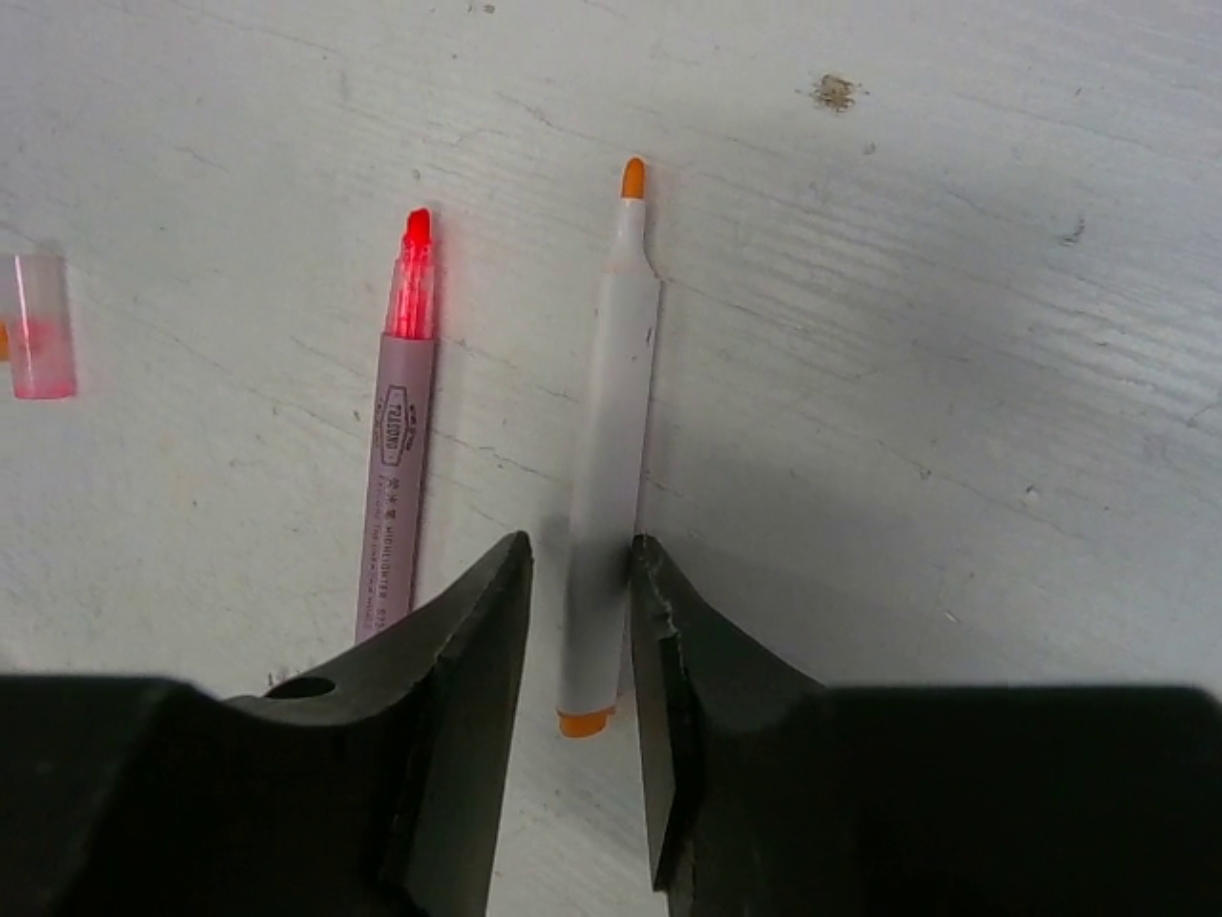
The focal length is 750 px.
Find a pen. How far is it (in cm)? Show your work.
Pixel: (409, 339)
Edge pixels: (373, 424), (427, 429)
Apparent size = sqrt((427 - 373)^2 + (429 - 424)^2) = 54 px
Physical size: about 1.1 cm
Depth = focal length * physical size / apparent size = 750 * 1.1 / 54 = 15.3 cm
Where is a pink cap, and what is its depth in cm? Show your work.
Pixel: (31, 285)
Edge pixels: (28, 254), (43, 398)
Apparent size = sqrt((43 - 28)^2 + (398 - 254)^2) = 145 px
Physical size: about 4.0 cm
Depth = focal length * physical size / apparent size = 750 * 4.0 / 145 = 20.7 cm
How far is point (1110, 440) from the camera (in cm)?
11.7
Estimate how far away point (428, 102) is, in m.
0.152
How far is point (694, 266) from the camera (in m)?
0.137
